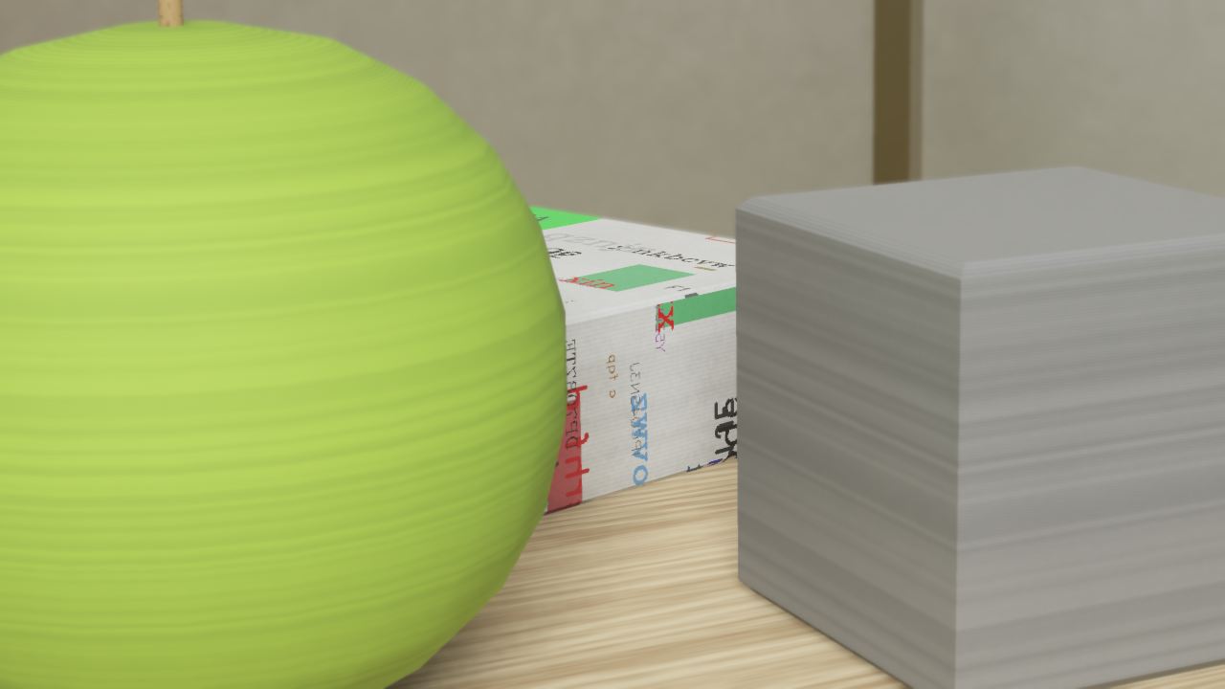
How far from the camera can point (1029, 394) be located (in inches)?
9.61

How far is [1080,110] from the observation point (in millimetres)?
3925

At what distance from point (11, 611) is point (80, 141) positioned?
44 mm

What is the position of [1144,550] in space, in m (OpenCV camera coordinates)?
(0.057, 0.022, 0.254)

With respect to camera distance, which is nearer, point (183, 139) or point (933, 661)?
point (183, 139)

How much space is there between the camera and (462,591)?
0.776 feet

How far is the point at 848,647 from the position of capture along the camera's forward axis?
0.268 metres

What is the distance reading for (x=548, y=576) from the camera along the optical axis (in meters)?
0.299

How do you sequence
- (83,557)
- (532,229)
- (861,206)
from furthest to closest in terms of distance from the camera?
(861,206) > (532,229) > (83,557)

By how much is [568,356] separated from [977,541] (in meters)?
0.090

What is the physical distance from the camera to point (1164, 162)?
3903 millimetres

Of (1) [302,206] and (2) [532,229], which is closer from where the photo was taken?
(1) [302,206]

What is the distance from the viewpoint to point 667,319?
1.096 feet

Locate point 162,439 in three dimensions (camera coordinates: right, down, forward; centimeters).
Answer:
(-4.0, 0.9, 21.2)

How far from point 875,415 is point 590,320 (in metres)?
0.075

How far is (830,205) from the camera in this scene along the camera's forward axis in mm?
274

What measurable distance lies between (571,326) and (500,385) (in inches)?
3.59

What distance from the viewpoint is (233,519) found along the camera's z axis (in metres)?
0.215

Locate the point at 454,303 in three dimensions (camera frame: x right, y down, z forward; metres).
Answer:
(-0.015, -0.004, 0.225)

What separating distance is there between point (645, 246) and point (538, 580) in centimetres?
8.7

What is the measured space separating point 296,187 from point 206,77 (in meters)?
0.016

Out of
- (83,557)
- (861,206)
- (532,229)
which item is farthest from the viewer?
(861,206)
